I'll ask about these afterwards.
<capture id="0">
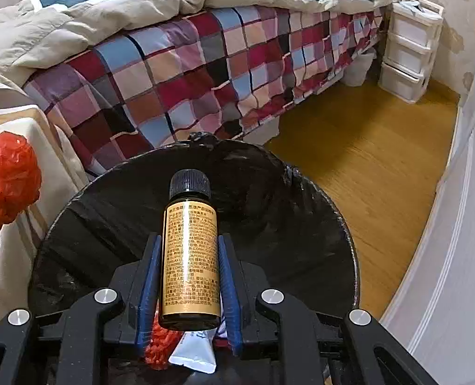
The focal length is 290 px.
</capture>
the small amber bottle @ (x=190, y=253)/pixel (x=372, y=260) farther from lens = pixel (x=372, y=260)
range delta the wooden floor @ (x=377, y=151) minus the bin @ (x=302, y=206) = 84.5 cm
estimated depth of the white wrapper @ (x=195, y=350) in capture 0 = 22.3 cm
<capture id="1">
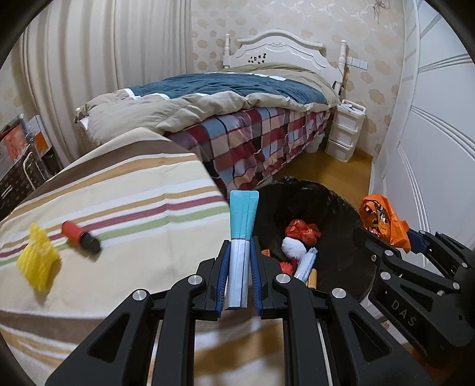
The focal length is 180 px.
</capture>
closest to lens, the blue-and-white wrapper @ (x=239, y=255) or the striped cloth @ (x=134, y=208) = the blue-and-white wrapper
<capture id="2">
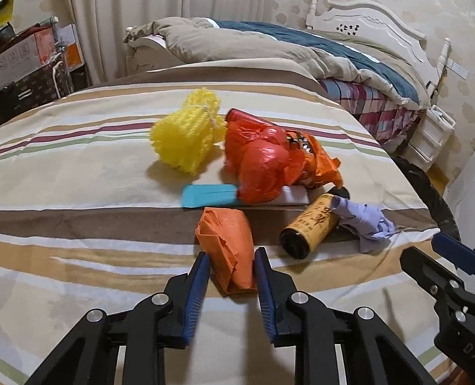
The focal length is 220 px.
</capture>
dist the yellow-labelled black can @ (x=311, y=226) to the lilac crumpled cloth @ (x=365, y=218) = 4.4 cm
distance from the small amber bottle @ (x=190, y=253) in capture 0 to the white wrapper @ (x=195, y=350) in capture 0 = 16.7 cm
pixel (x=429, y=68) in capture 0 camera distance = 125.2 cm
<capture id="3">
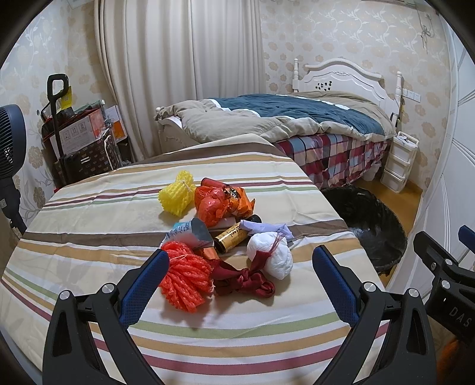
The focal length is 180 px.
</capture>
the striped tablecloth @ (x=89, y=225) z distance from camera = 26.4 cm
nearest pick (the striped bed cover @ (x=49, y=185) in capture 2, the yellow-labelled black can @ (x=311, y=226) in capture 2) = the yellow-labelled black can
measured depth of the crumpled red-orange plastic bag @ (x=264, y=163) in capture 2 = 12.8 cm
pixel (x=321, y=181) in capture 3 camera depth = 80.1 cm
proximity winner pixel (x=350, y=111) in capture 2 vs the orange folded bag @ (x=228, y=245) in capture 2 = the orange folded bag @ (x=228, y=245) in capture 2
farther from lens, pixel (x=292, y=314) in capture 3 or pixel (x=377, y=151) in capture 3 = pixel (x=377, y=151) in capture 3
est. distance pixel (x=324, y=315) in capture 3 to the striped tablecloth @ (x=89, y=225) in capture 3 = 40.4 cm
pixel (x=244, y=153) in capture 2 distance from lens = 13.9 cm
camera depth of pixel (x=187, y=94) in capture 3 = 173.6 cm
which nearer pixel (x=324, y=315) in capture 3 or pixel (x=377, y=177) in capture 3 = pixel (x=324, y=315) in capture 3
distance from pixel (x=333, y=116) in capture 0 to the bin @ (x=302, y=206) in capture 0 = 112.3 cm
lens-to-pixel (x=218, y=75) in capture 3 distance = 181.4 cm
